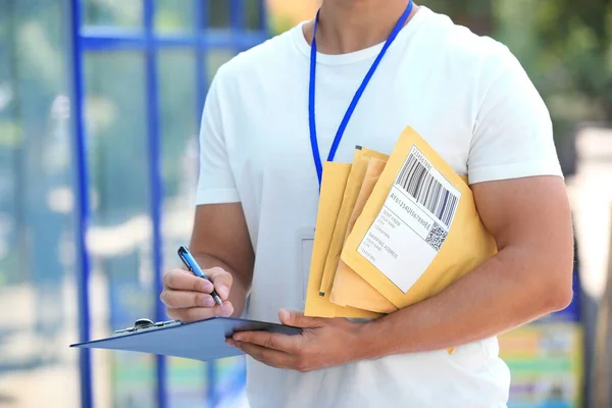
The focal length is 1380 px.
So how far is the yellow padded envelope seen at (417, 227) from the id badge seen at (304, 259)?
Answer: 20 centimeters
I'm about to grab the yellow padded envelope seen at (417, 227). How wide is it?
Answer: 17 centimeters
From end to end, how long is the id badge?
Answer: 11 centimeters
What is the length of the clipboard at its widest or tallest, whichever is longer?
Answer: 29 centimeters
